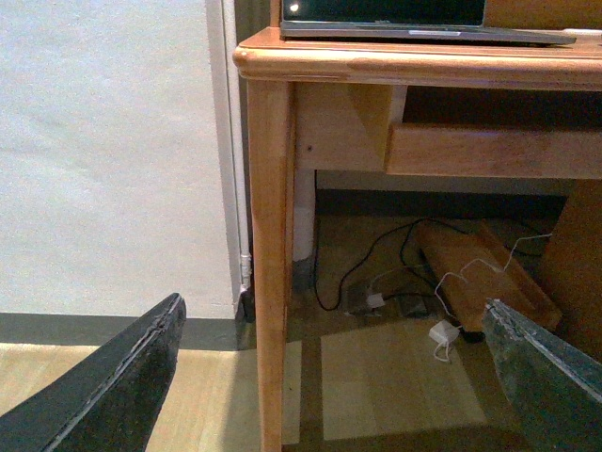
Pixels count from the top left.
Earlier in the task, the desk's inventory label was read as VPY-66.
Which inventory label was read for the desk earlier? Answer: The desk's inventory label was read as VPY-66.
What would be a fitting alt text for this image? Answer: A wooden desk beside a white wall, with cables on the floor underneath and dark gripper fingers at the lower edges.
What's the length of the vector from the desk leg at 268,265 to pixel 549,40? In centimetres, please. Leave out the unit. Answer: 38.1
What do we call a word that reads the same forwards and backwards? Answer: It is called a palindrome.
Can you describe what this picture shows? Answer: The picture shows a wooden desk with a thin dark device on top, loose cables and a flat wooden piece on the floor beneath it, and a white wall to the left.
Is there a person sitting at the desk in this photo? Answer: No, nobody is visible in the photo.
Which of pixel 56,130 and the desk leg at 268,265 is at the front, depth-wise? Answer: desk leg at 268,265
